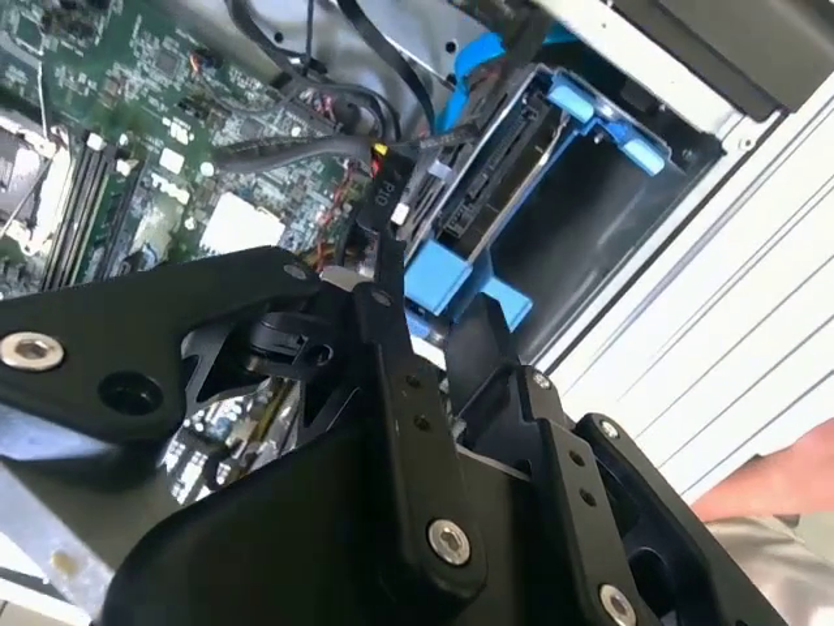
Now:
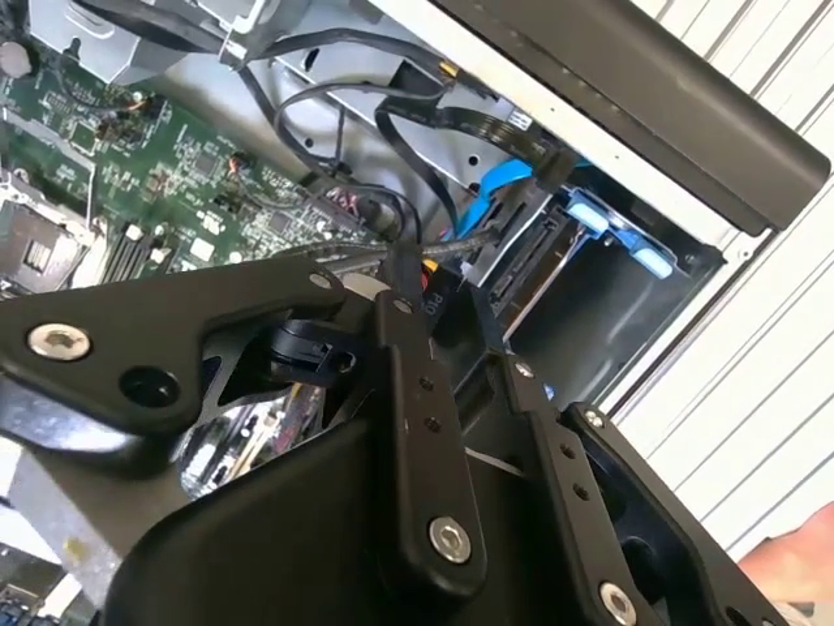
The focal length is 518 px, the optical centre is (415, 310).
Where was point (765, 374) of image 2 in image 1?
[768, 291]
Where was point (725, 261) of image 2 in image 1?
[724, 152]
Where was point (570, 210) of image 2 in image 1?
[551, 96]
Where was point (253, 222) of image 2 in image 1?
[223, 129]
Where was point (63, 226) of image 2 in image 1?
[21, 136]
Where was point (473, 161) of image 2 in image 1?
[451, 47]
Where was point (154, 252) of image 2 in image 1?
[119, 163]
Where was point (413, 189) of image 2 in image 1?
[395, 92]
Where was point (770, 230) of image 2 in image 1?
[779, 113]
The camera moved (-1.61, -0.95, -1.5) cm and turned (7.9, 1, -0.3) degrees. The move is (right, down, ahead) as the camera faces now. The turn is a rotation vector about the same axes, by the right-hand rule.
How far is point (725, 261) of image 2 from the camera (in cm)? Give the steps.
Match in image 1: (724, 152)
Lens distortion: small
Without the rotation = (724, 152) rotated by (-7.9, -1, 0.3) degrees = (703, 230)
Disparity in y = 230 - 261 = -31 px
Pixels from centre = 230 - 310 = -80 px
Depth = (focal length * move down - pixels from centre * move ahead) / disparity = (518 * (-0.95) - (-80) * (-1.5)) / (-31) = (-492.1 - 120) / (-31) = -612.1 / (-31) = 19.7 cm
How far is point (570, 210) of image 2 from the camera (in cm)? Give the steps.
Match in image 1: (551, 96)
Lens distortion: small
Without the rotation = (551, 96) rotated by (-7.9, -1, 0.3) degrees = (536, 177)
Disparity in x = 536 - 570 = -34 px
Pixels from centre = 536 - 415 = 121 px
Depth = (focal length * move right - pixels from centre * move ahead) / disparity = (518 * (-1.61) - 121 * (-1.5)) / (-34) = (-833.98 - (-181.5)) / (-34) = -652.48 / (-34) = 19.2 cm
